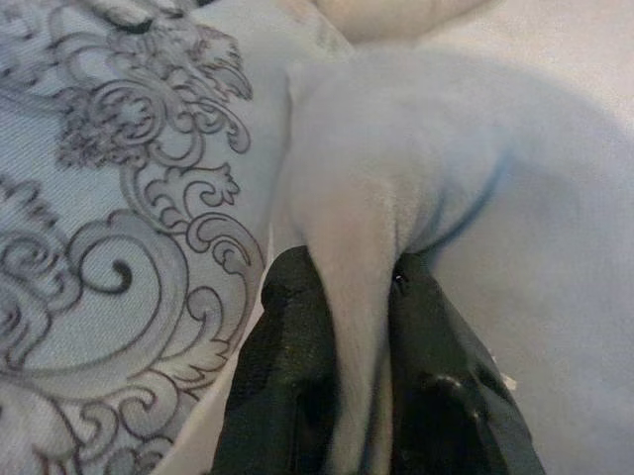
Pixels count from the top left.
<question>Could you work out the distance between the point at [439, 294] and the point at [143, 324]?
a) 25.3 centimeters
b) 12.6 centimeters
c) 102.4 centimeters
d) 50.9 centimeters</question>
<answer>b</answer>
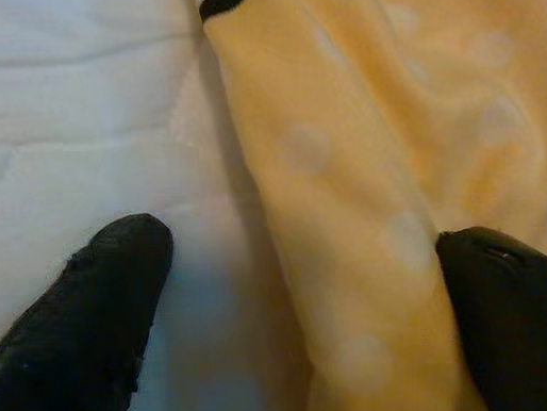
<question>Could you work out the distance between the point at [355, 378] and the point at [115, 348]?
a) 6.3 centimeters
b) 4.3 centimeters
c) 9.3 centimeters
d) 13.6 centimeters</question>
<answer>b</answer>
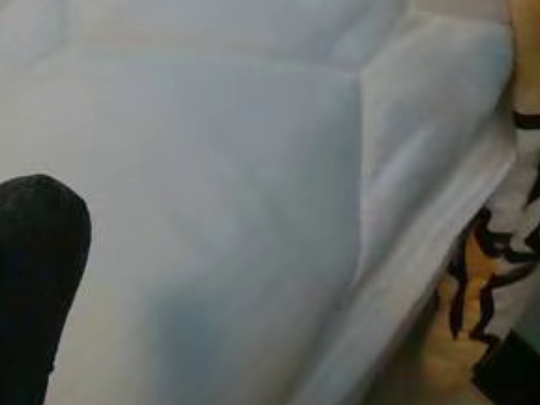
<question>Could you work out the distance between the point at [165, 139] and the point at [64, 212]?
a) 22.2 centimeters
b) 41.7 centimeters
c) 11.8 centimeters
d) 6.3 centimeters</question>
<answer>c</answer>
